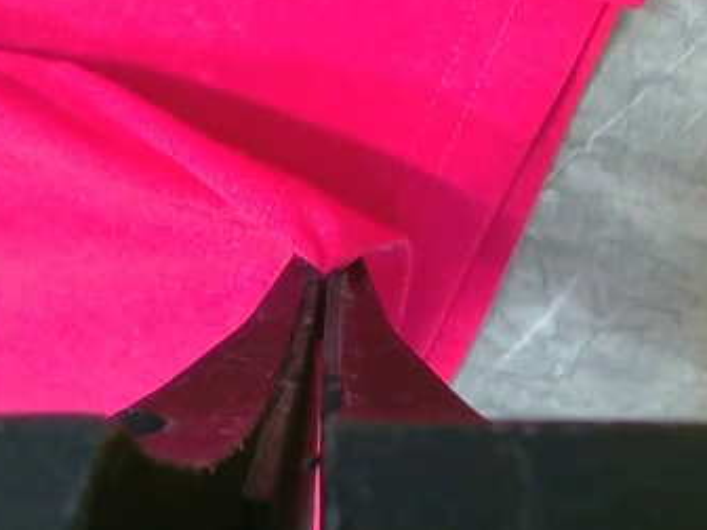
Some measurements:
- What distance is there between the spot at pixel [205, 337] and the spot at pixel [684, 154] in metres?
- They're about 0.111 m apart.
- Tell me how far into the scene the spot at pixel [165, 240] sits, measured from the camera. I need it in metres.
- It's about 0.180 m away.
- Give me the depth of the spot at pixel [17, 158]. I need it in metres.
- Looks like 0.176 m.
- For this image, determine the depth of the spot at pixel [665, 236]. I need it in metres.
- Roughly 0.166 m from the viewpoint.
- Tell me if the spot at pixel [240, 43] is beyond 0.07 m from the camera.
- Yes.
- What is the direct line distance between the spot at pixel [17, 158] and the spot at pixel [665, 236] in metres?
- Approximately 0.136 m.
